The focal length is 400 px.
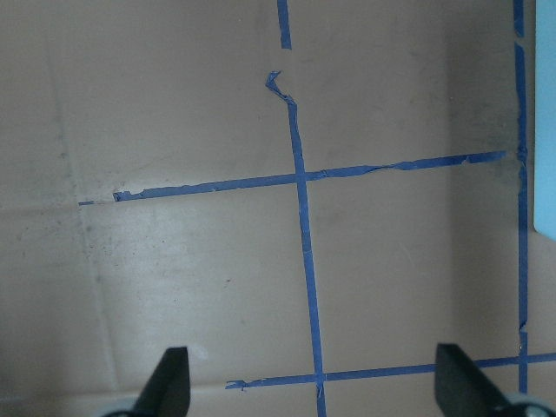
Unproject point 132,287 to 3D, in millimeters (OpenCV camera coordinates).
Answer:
(-176, 96, 468)

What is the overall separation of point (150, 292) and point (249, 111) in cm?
23.7

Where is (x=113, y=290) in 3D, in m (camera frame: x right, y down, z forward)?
(-0.199, 0.099, 0.469)

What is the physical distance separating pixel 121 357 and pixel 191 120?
0.971 feet

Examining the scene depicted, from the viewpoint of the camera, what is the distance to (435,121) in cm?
42.7

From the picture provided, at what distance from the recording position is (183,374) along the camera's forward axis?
0.14 meters

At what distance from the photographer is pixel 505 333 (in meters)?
0.47

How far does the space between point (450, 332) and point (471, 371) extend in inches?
15.10

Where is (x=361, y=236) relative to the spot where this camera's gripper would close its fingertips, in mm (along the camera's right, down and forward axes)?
(77, -25, 291)

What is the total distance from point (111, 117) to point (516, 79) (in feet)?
1.42

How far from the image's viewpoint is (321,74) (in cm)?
42.2

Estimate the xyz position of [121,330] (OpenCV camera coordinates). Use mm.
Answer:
(-193, 149, 477)

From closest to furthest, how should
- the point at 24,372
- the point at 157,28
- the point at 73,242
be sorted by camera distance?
the point at 157,28 → the point at 73,242 → the point at 24,372

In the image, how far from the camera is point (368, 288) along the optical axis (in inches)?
18.15

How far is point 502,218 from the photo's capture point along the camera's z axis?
44.3cm

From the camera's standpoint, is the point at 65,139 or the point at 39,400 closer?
the point at 65,139

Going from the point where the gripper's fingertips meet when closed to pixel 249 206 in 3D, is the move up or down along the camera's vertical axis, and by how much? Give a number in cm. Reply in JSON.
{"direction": "up", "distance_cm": 5.9}

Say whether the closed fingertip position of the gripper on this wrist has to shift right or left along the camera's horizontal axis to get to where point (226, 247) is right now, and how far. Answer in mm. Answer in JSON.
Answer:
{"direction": "left", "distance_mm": 76}

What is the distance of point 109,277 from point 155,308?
0.208ft

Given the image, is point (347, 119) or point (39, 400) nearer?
point (347, 119)

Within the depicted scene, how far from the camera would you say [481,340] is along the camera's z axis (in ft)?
1.54

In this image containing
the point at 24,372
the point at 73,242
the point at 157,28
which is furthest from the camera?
the point at 24,372

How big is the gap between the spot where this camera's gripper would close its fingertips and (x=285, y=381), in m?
0.36

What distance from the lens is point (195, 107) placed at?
430 mm

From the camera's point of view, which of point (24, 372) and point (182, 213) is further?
point (24, 372)

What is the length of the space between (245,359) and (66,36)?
410 mm

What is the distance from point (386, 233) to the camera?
0.45 metres
